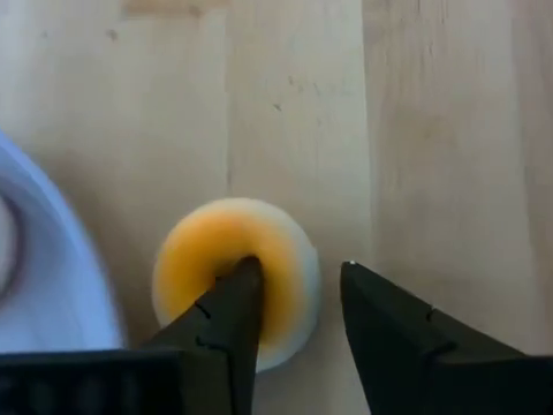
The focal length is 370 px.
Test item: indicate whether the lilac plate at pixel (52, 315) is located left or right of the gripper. Left.
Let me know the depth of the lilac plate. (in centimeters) 12.0 centimeters.
